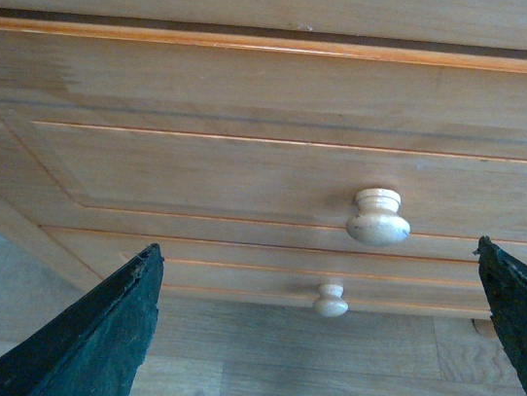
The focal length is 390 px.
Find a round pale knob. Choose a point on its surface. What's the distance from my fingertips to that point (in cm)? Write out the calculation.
Where the fingertips would meet: at (312, 254), depth ≈ 10.0 cm
Round pale knob: at (330, 304), depth ≈ 27.4 cm
Forward = object depth - fingertip depth = 27.4 - 10.0 = 17.4 cm
Right of the fingertips ≈ 2.6 cm
Down from the fingertips ≈ 7.4 cm
Distance = sqrt(forward^2 + right^2 + down^2) = sqrt(17.4^2 + 2.6^2 + 7.4^2) = 19.1 cm
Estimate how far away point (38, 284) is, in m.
0.46
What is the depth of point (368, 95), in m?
0.11
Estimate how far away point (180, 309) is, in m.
0.45
